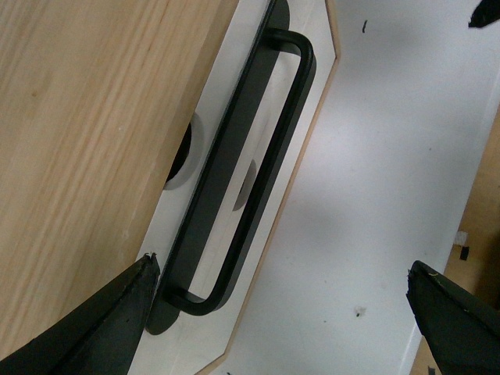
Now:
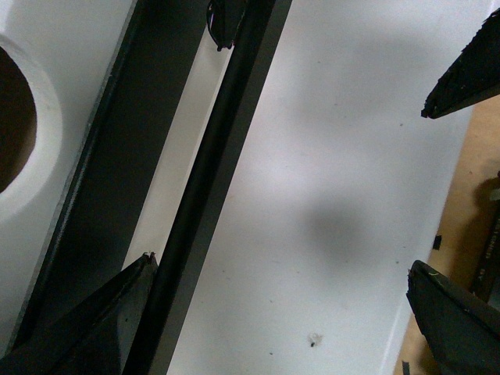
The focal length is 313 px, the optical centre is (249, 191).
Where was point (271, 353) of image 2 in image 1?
[325, 321]
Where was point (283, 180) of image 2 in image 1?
[336, 189]
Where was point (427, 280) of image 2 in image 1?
on the gripper
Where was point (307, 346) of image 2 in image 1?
[353, 316]
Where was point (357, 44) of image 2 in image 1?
[395, 86]
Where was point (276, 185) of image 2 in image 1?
[330, 193]
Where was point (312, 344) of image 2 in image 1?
[357, 315]
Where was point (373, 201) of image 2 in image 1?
[406, 206]
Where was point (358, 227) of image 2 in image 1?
[394, 226]
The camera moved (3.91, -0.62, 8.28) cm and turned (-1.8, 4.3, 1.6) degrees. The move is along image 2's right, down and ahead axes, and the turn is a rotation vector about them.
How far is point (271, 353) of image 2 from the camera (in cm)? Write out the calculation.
In image 1: (325, 321)
Lens distortion: small
Without the rotation = (325, 321) rotated by (1.8, -4.3, -1.6) degrees = (303, 306)
Parallax in y = 306 - 353 = -47 px
Pixels from centre = 306 - 191 = 115 px
Depth = (focal length * move down - pixels from centre * move ahead) / parallax = (313 * (-0.62) - 115 * 8.28) / (-47) = (-194.06 - 952.2) / (-47) = -1146.26 / (-47) = 24.4 cm
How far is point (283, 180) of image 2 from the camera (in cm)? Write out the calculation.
In image 1: (336, 189)
Lens distortion: small
Without the rotation = (336, 189) rotated by (1.8, -4.3, -1.6) degrees = (311, 177)
Parallax in x = 311 - 283 = 28 px
Pixels from centre = 311 - 249 = 62 px
Depth = (focal length * move right - pixels from centre * move ahead) / parallax = (313 * 3.91 - 62 * 8.28) / 28 = (1223.83 - 513.36) / 28 = 710.47 / 28 = 25.4 cm
